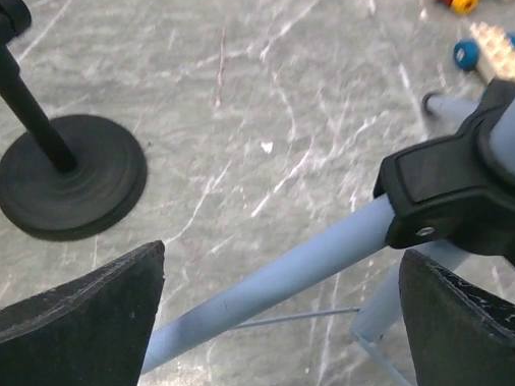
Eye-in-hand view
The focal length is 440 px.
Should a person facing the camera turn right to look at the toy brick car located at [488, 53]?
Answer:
No
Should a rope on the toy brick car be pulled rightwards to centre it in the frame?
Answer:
No
